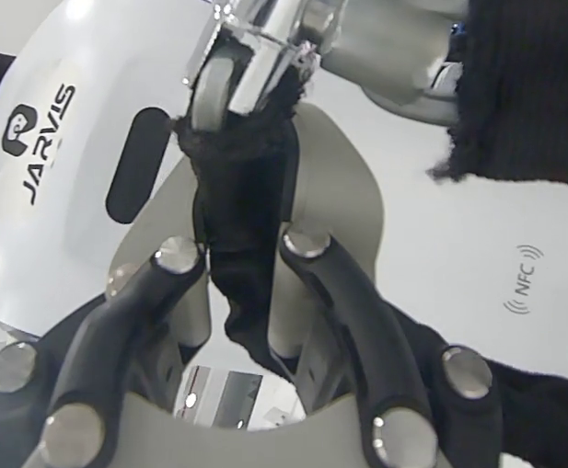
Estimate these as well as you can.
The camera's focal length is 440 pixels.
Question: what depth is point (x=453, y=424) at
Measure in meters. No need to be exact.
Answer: Approx. 0.07 meters

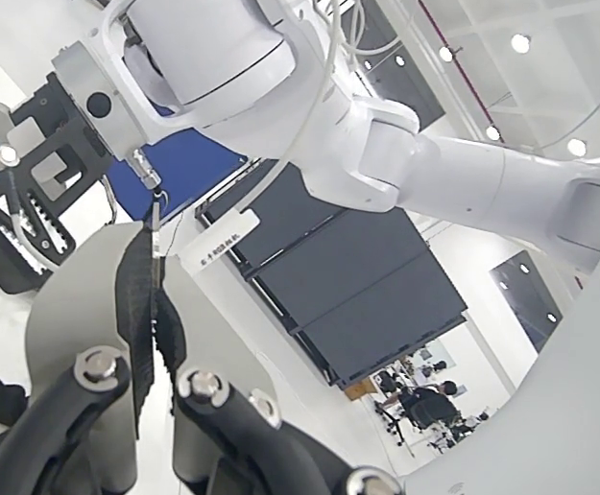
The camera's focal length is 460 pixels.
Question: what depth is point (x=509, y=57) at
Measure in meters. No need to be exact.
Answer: Approx. 6.07 meters

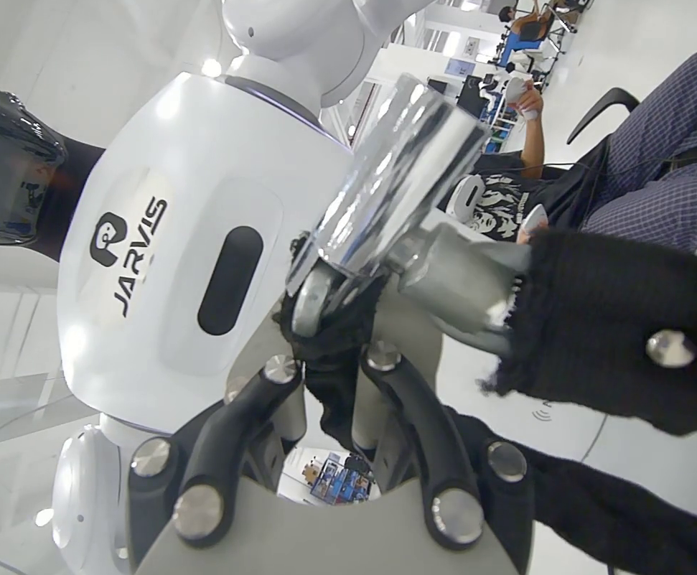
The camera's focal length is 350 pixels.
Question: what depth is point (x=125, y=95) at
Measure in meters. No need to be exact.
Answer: Approx. 3.21 meters

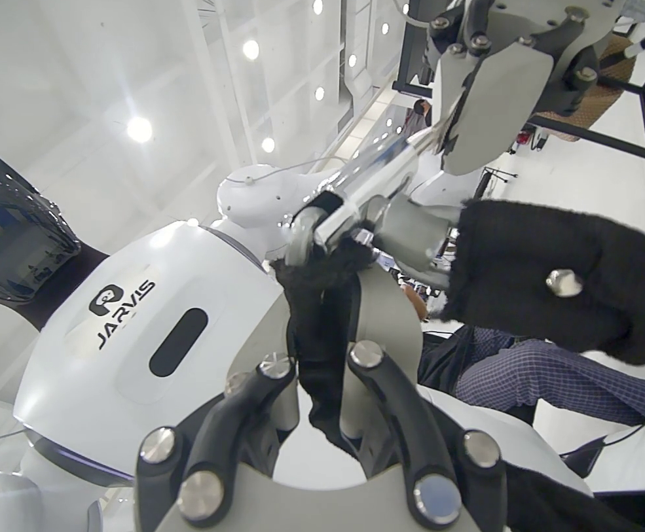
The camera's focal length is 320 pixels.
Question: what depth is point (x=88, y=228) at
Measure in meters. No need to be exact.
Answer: Approx. 3.48 meters

